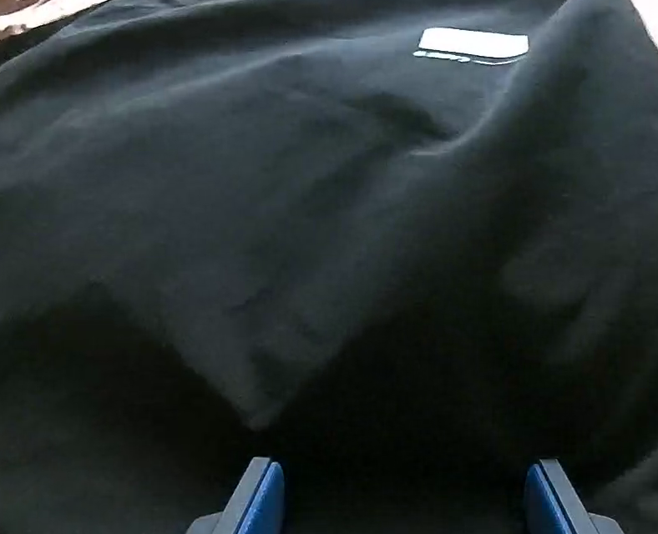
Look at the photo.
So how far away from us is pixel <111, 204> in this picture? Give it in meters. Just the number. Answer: 0.165
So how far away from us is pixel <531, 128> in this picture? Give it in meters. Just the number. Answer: 0.142
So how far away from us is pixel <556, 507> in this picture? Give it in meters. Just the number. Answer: 0.085
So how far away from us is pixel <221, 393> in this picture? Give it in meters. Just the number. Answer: 0.129
